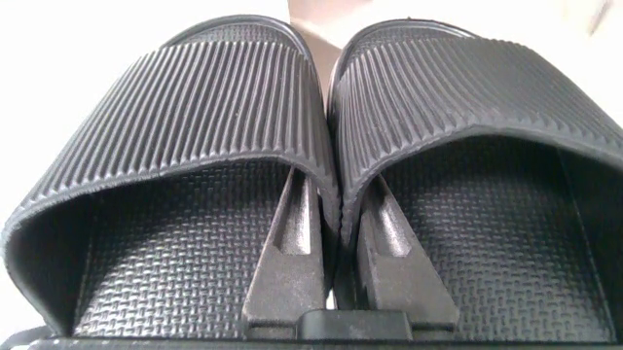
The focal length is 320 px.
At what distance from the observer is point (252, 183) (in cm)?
14.3

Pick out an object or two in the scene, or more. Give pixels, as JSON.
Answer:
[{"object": "black slippers", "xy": [234, 116]}]

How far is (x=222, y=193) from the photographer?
0.139 m

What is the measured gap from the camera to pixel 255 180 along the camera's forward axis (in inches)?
5.61
